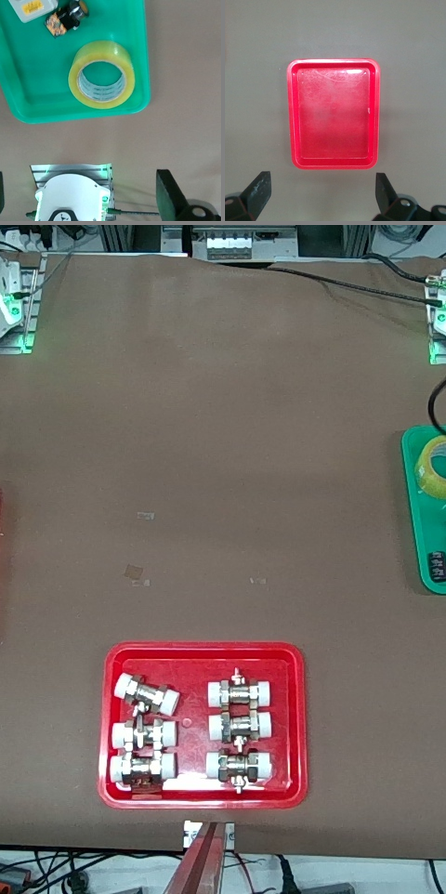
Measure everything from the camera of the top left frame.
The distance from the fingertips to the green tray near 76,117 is 12.9 inches.
